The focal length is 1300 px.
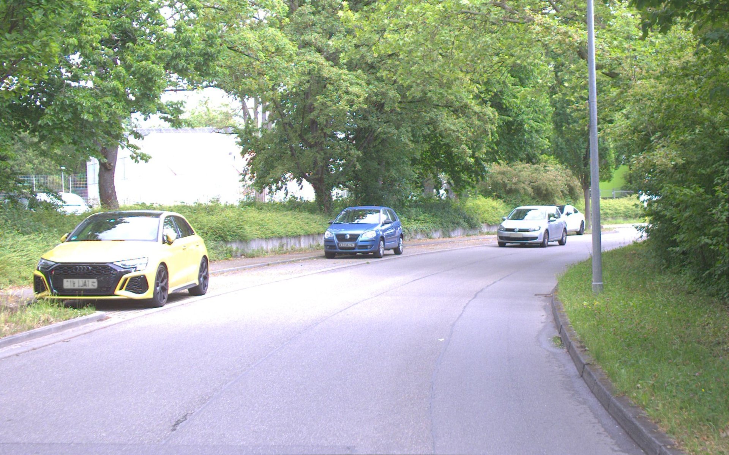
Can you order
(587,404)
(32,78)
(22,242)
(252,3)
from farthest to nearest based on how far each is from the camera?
(252,3) > (22,242) > (32,78) > (587,404)

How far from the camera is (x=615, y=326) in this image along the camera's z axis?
14331 mm

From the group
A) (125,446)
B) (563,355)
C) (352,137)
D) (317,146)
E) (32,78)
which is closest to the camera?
(125,446)

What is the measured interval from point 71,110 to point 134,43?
3063 mm

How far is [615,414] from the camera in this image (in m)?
9.75

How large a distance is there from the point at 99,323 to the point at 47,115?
44.5ft

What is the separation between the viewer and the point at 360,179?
4876 cm

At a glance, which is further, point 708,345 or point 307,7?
point 307,7

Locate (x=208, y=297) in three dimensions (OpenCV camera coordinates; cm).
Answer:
(-251, 122, 2128)

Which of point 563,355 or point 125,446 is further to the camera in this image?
point 563,355

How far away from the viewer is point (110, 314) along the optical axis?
17.2 metres

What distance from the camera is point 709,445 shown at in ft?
25.5

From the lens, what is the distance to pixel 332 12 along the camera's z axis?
4501cm

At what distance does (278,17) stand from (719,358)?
94.3 feet

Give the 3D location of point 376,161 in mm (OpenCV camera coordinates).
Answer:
(531, -2213, 47312)

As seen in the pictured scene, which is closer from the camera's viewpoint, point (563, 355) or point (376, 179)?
point (563, 355)

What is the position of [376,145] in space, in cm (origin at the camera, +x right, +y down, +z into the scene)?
(53, -286, 4843)

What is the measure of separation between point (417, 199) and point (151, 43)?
2465 cm

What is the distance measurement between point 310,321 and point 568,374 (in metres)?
5.92

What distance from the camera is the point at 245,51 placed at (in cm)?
3548

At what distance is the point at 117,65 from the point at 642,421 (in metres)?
23.6

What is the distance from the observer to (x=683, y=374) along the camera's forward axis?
10109 millimetres

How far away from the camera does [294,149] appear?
147 feet
